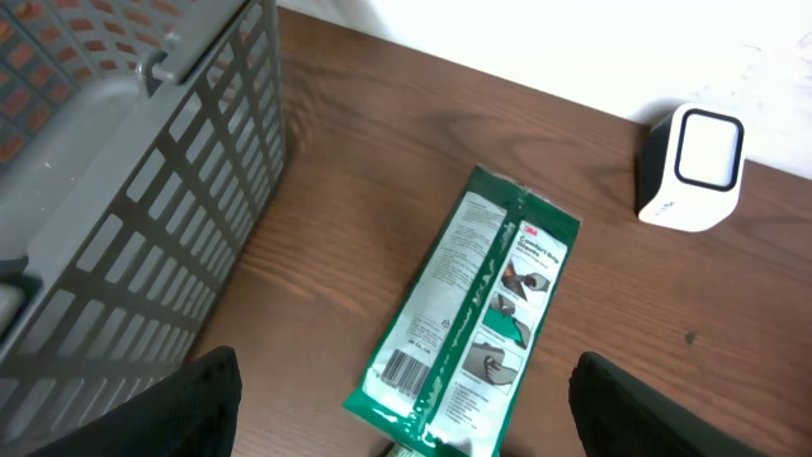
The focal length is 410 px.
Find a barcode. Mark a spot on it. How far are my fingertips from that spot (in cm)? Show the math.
Where the fingertips would meet: at (404, 374), depth: about 9.5 cm
Barcode: at (404, 375), depth: about 36.3 cm
Ahead = object depth - fingertip depth = 36.3 - 9.5 = 26.8 cm
Right of the fingertips: about -0.3 cm
Down from the fingertips: about 9.5 cm
Total distance = sqrt(ahead^2 + right^2 + down^2) = sqrt(26.8^2 + (-0.3)^2 + 9.5^2) = 28.4 cm
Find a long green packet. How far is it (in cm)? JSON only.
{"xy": [435, 392], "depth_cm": 36.1}
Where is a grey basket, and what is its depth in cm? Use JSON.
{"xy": [133, 248], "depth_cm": 20.1}
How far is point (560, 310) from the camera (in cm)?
43.7
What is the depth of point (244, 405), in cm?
37.1
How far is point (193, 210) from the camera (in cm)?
24.9
